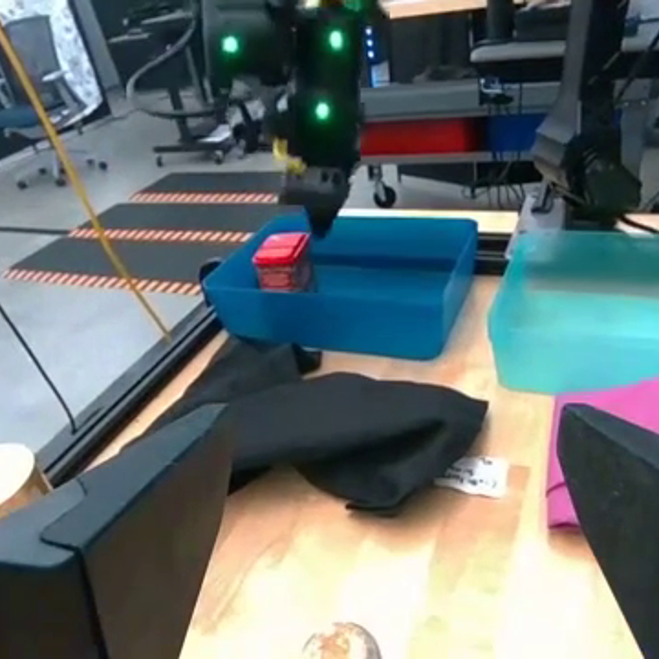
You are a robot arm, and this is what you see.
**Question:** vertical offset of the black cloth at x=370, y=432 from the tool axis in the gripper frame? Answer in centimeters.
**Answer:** 14.9 down

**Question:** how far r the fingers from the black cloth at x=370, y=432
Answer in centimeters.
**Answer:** 30.8

